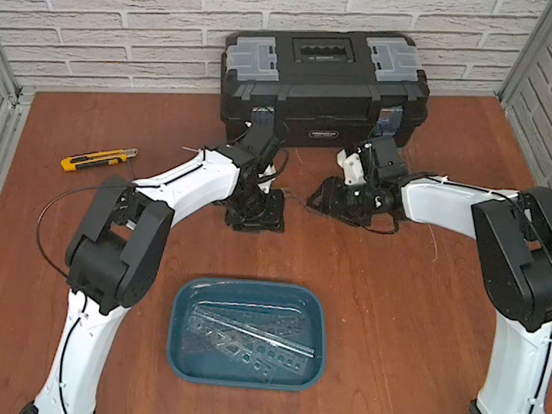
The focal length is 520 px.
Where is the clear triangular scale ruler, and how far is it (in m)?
(258, 351), 0.854 m
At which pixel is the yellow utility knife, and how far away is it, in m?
(96, 157), 1.103 m
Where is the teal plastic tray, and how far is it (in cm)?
(224, 331), 87.3 cm
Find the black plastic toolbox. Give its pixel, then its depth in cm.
(358, 89), 100.7 cm
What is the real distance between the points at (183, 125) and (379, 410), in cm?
67.4
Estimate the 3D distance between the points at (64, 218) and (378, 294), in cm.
61.0
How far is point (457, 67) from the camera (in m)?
1.225
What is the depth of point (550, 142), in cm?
110.5
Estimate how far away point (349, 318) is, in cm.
89.7
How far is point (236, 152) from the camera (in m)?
0.775
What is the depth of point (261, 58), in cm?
104.5
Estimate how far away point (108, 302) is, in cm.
57.6
